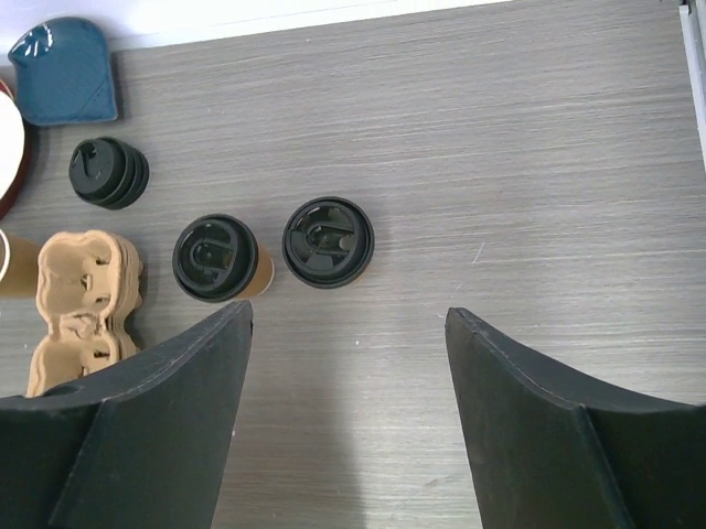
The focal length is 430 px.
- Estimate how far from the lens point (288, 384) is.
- Somewhere near 485 mm.
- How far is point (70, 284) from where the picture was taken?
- Estimated at 497 mm.
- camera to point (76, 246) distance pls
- Somewhere near 482 mm.
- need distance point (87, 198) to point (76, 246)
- Straight line: 87 mm.
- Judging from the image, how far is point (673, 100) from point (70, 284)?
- roughly 712 mm
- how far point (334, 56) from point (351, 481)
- Straight line: 507 mm.
